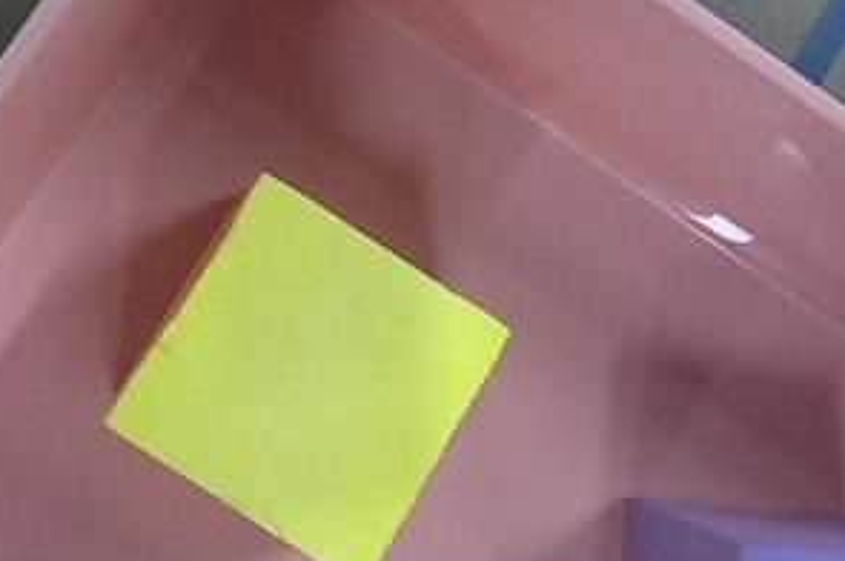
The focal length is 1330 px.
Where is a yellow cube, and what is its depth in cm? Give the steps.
Location: (310, 376)
Endpoints: (178, 295), (438, 462)
Apparent size = √((438 − 178)² + (462 − 295)²) = 309 px
Physical size ≈ 6.4 cm
Depth = focal length × physical size ÷ apparent size = 1330 × 6.4 ÷ 309 = 27.5 cm
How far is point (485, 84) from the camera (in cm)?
34.6
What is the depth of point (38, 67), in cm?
24.7
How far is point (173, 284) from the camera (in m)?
0.33
